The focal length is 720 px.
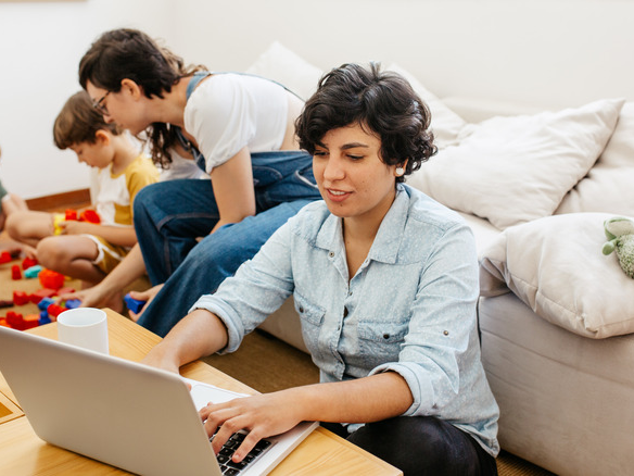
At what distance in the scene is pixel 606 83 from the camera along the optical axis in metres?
2.32

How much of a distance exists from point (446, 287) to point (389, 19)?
6.66 feet

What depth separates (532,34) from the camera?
246 centimetres

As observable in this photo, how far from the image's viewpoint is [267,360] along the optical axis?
2.11 m

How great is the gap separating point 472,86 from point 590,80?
1.54ft

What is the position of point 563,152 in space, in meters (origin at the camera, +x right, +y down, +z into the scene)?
(0.68, -0.24, 2.01)

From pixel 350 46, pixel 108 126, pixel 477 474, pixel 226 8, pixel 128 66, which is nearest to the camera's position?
pixel 477 474

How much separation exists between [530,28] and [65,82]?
2.38 meters

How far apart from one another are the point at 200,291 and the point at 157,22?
2639mm

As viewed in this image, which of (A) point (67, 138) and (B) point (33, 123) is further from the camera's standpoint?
(B) point (33, 123)

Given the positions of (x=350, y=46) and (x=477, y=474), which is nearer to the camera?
(x=477, y=474)

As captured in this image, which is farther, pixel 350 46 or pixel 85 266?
pixel 350 46

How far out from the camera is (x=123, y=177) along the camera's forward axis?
2519 mm

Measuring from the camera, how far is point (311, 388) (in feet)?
3.46

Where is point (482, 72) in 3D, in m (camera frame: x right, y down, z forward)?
(0.61, -0.61, 2.65)

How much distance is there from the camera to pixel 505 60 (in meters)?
2.57

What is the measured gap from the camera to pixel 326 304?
1.32 metres

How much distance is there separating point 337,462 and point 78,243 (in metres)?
1.67

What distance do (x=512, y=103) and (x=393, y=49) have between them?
64 centimetres

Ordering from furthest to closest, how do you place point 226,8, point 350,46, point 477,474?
point 226,8, point 350,46, point 477,474

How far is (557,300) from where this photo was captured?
54.9 inches

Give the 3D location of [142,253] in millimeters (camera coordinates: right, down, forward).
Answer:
(-527, 48, 2192)

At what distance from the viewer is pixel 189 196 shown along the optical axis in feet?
7.06
